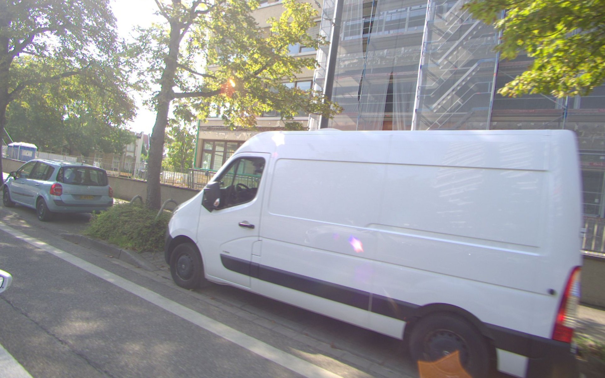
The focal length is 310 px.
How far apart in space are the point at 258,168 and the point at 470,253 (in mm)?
2644

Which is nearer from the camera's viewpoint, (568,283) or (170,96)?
(568,283)

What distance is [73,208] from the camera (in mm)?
8267

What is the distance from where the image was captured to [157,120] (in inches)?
275

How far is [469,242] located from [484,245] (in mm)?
122

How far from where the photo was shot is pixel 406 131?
3328mm

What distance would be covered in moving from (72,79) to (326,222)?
15.2 metres

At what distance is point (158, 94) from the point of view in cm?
693

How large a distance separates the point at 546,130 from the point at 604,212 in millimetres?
14283

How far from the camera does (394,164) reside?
10.9ft

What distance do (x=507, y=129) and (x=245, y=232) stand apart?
3.10 metres

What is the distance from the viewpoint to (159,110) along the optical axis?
272 inches

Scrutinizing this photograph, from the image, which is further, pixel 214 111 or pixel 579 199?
pixel 214 111

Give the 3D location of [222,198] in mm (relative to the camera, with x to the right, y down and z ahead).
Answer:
(-1168, 14, 4449)

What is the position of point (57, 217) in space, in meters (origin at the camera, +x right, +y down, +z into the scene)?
(-6.94, 0.54, 8.75)

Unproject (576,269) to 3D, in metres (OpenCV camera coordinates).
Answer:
(2.15, 0.54, 2.44)

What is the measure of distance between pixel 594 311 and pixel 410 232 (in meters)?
5.31

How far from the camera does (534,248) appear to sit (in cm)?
264

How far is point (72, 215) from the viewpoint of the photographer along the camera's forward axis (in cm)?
926

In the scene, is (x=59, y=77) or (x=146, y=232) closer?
(x=146, y=232)

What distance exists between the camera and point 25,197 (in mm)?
8764

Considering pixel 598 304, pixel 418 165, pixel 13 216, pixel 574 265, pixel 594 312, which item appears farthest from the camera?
pixel 13 216

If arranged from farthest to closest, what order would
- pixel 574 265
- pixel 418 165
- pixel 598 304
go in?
pixel 598 304, pixel 418 165, pixel 574 265
